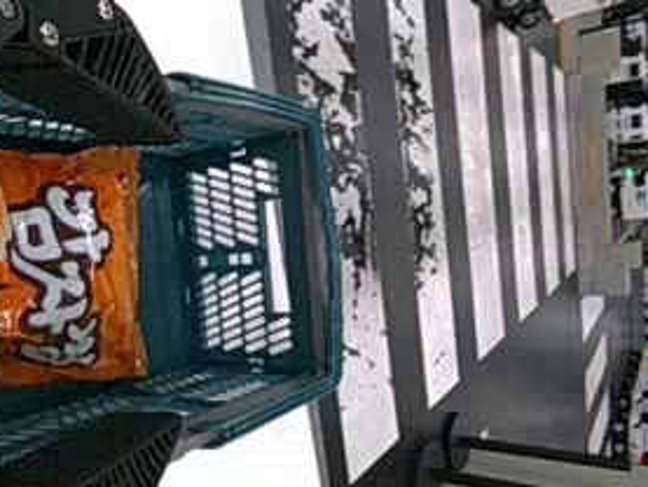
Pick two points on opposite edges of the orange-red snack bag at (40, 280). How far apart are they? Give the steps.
Physical size ≈ 13.9 cm
Endpoints: (36, 156), (44, 383)
Apparent size = √((44 − 36)² + (383 − 156)²) = 227 px
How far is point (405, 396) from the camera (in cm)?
237.6
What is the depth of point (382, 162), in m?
2.232
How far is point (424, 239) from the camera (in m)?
2.563
